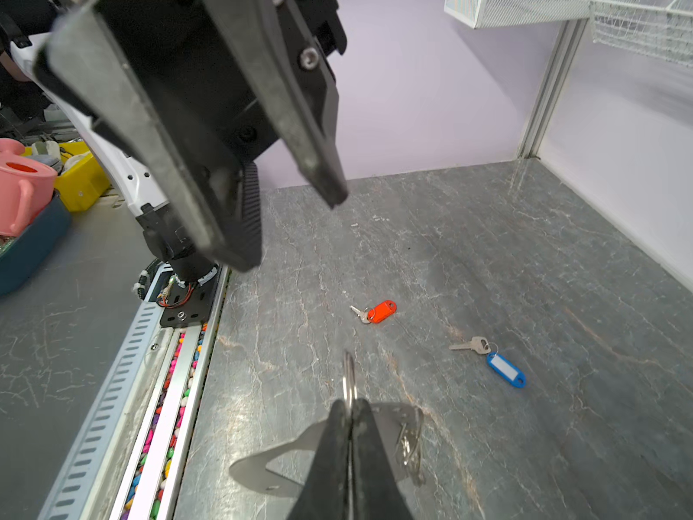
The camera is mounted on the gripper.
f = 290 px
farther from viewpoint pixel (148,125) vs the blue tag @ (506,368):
the blue tag @ (506,368)
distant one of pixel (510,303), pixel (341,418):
pixel (510,303)
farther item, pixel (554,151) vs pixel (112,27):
pixel (554,151)
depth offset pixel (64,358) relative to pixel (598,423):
9.6 centimeters
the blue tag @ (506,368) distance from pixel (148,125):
41.6 centimeters
